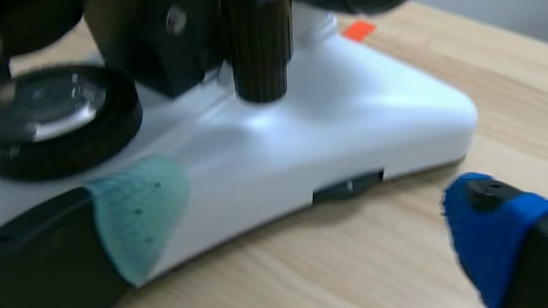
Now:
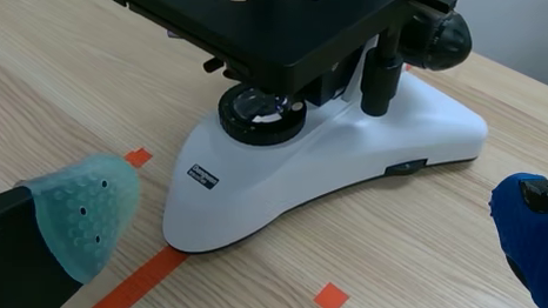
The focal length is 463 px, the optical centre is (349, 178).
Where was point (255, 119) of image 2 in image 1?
[34, 134]
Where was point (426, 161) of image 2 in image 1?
[382, 174]
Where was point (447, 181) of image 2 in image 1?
[421, 201]
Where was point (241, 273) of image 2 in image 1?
out of view
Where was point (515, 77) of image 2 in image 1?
[509, 38]
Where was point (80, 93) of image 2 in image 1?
out of view
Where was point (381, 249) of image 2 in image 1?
out of view
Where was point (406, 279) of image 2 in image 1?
out of view
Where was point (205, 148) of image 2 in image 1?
out of view
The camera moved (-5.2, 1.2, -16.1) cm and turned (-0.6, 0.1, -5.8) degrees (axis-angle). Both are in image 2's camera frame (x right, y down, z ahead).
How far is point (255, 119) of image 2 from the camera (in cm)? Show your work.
Same point in image 1: (34, 134)
Lens distortion: too large to triangulate
Estimated depth: about 33.5 cm
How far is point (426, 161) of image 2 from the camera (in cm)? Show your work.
Same point in image 1: (382, 174)
Lens distortion: small
With the camera's turn undone = (382, 174) rotated by (0.6, -0.1, 5.8) degrees = (382, 172)
Parallax in x = 382 - 426 = -44 px
Pixels from centre = 382 - 349 = 33 px
Depth = (focal length * move right - pixels from centre * move ahead) / parallax = (463 * (-5.2) - 33 * (-16.1)) / (-44) = (-2407.6 - (-531.3)) / (-44) = -1876.3 / (-44) = 42.6 cm
